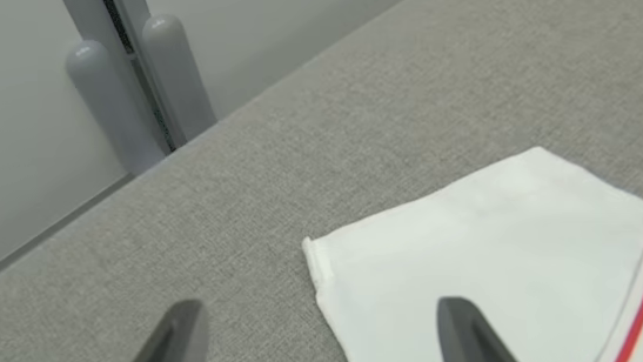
closer to viewer pixel x=554, y=20 vs pixel x=607, y=188 ... Pixel x=607, y=188
farther object (pixel x=228, y=295 | pixel x=176, y=176) ... Pixel x=176, y=176
lens-to-pixel x=624, y=261 distance ... 206 millimeters
depth to pixel x=310, y=277 ... 223 millimeters
straight-line distance pixel x=176, y=176 to pixel x=535, y=27 ... 193 millimeters
pixel x=535, y=27 depth ... 302 millimeters
